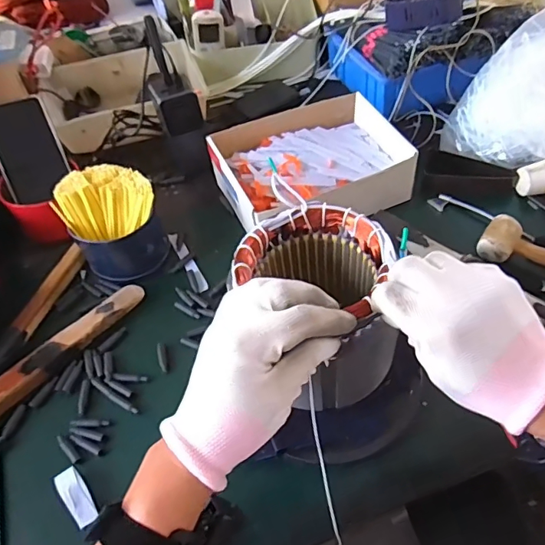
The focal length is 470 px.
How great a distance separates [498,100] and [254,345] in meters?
0.557

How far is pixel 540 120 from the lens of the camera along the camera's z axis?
59.6cm

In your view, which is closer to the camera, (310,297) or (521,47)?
(310,297)

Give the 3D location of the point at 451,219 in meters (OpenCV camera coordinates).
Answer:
(0.262, -0.077, 0.659)

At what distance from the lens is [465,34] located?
0.717 meters

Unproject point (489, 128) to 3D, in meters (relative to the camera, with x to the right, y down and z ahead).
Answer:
(0.319, -0.211, 0.660)

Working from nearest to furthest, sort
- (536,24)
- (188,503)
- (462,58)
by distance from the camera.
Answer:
(188,503)
(536,24)
(462,58)

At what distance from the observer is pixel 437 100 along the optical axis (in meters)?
0.761

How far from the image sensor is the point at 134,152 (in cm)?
78.5

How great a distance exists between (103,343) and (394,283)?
388 millimetres

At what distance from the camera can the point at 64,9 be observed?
43.82 inches

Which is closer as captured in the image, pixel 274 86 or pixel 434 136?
pixel 434 136

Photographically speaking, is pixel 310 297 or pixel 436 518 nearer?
pixel 310 297

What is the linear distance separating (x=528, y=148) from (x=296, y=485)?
1.777 feet

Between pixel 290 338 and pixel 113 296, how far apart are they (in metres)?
0.351

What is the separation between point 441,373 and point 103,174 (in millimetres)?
481

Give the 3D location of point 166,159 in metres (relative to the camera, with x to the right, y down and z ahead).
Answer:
(-0.156, -0.171, 0.772)

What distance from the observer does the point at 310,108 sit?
75.8 cm

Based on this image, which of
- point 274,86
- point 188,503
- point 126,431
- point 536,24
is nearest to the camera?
point 188,503

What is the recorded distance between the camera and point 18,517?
46.3cm

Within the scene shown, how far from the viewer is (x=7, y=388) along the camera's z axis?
0.530m

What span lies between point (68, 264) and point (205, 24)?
453mm

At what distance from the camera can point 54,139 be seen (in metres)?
0.705
